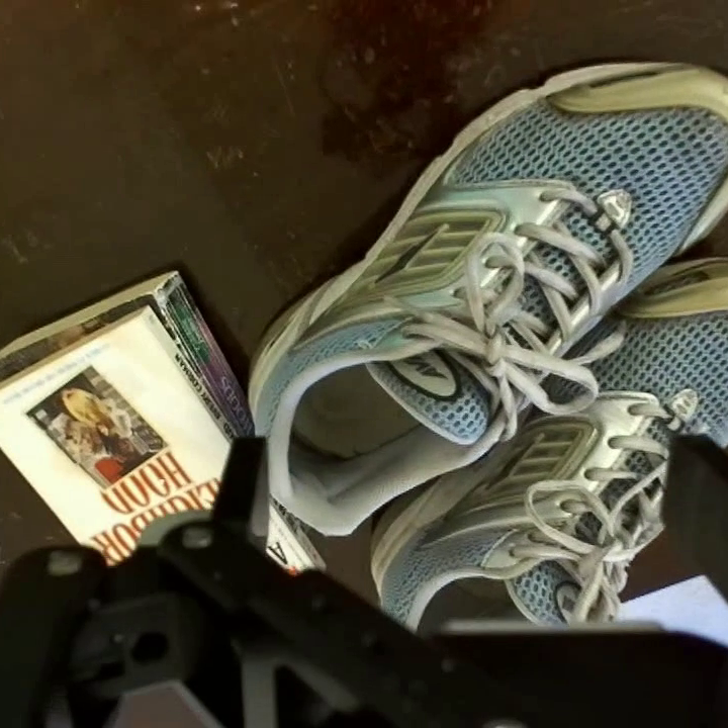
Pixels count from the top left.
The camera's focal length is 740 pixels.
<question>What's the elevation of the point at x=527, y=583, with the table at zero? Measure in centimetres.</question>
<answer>It's 12.3 centimeters up.</answer>
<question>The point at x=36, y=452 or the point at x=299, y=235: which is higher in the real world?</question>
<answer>It's the point at x=36, y=452.</answer>
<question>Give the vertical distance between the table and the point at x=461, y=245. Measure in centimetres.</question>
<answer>It's 7.8 centimeters up.</answer>
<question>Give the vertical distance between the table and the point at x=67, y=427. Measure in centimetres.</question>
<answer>Its height is 5.4 centimeters.</answer>
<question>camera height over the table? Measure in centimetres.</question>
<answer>The camera is at 36.5 centimeters.</answer>
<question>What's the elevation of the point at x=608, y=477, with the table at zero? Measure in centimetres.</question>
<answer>It's 9.4 centimeters up.</answer>
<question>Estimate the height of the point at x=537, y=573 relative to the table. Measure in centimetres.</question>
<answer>It's 12.0 centimeters up.</answer>
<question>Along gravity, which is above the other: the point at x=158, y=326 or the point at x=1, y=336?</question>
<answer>The point at x=158, y=326 is higher.</answer>
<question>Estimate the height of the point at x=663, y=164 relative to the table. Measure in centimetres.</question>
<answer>It's 6.0 centimeters up.</answer>
